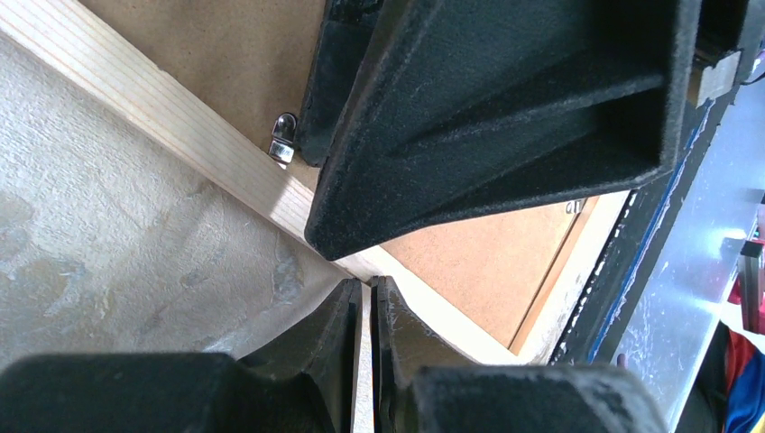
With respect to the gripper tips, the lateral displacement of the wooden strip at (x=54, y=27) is six centimetres to the left.
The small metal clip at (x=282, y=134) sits six centimetres from the gripper's fingertips.
